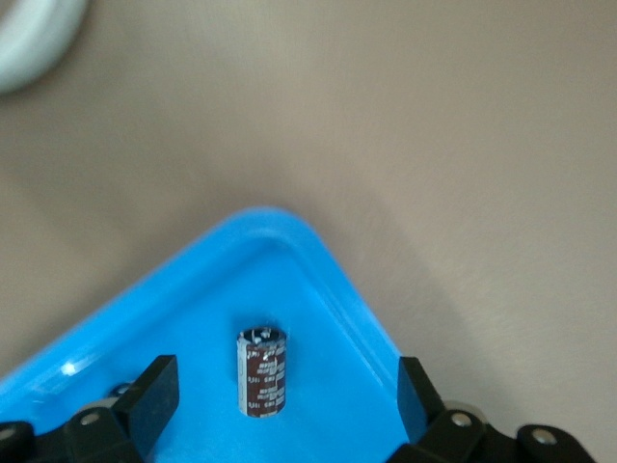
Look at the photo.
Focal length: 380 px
In gripper-forward terms, how far away is the tray at pixel <260, 270> from the tips?
(1) 12.8 cm
(2) 22.5 cm
(3) 4.1 cm
(4) 7.3 cm
(4)
How much more must the gripper move forward for its fingers to be level with the electrolytic capacitor at pixel <262, 346>?
(1) 12.3 cm
(2) 25.8 cm
(3) 5.8 cm
(4) 54.3 cm
(3)
Sideways adjustment for the tray at pixel <260, 270>?
(1) 2.2 cm to the right
(2) 2.2 cm to the left
(2)
Which way is the electrolytic capacitor at pixel <262, 346> from the fingertips, left or right, and how far?
1.9 cm to the left
